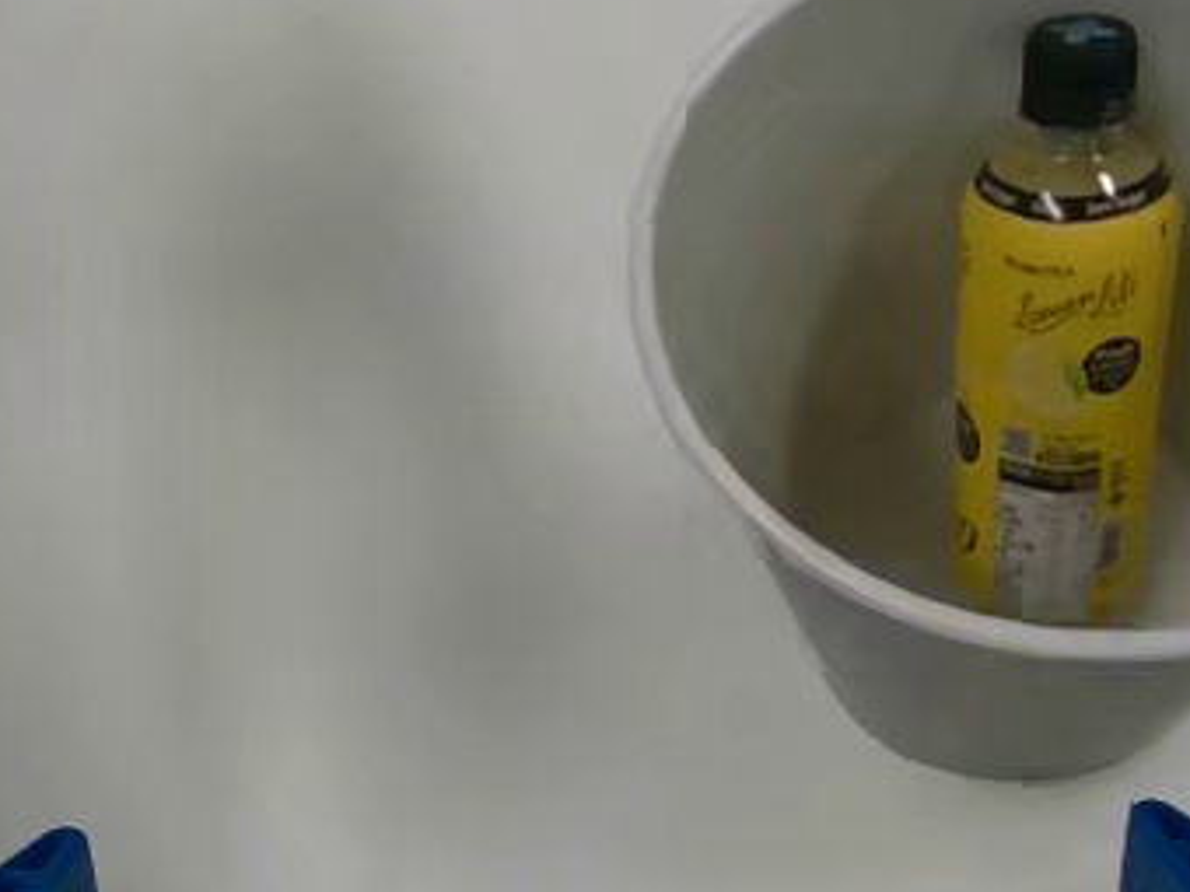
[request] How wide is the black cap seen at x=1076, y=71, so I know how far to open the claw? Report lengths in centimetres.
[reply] 3.0 cm
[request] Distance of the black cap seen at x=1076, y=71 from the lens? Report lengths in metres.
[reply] 0.378 m
